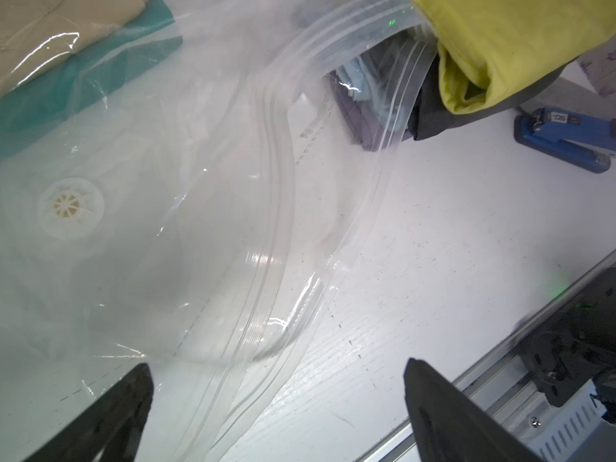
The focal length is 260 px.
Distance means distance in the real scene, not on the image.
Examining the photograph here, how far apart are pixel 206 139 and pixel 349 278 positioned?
0.676 feet

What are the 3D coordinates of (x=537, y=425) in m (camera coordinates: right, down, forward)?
(0.252, 0.202, 0.316)

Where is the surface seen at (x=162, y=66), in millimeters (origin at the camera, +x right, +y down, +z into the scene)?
(-159, -168, 265)

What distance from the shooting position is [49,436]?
189mm

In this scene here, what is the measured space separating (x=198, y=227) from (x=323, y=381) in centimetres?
18.8

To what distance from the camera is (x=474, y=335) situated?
31.6 centimetres

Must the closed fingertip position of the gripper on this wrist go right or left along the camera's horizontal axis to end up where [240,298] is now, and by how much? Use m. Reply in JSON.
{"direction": "left", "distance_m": 0.058}

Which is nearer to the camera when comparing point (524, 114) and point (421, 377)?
point (421, 377)

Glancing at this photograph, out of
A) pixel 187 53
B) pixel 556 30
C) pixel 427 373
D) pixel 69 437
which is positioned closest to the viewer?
pixel 69 437

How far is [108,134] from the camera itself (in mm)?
238

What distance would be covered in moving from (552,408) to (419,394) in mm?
361

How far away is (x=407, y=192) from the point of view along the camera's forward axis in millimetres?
324

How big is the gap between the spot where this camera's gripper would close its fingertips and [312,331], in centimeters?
17.4

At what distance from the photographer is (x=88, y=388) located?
20.1 centimetres

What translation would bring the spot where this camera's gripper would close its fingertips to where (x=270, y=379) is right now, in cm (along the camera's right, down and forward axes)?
(-2.7, 8.3, 14.9)

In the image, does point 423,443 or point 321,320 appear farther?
point 321,320

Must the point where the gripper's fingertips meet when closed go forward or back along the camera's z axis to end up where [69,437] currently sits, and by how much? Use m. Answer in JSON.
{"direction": "back", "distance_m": 0.038}

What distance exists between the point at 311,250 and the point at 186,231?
0.128 meters

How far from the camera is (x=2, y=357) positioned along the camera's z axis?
188mm

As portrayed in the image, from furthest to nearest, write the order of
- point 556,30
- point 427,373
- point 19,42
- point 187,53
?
point 187,53
point 556,30
point 19,42
point 427,373

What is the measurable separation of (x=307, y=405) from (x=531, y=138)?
0.430 metres

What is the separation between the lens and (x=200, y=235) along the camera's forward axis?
247mm

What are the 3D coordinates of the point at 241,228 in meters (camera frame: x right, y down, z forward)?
(-0.070, -0.002, 0.259)

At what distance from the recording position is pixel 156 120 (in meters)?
0.253

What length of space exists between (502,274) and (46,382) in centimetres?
48.0

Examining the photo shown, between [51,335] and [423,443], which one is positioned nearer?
[423,443]

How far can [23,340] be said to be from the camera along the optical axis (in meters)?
0.193
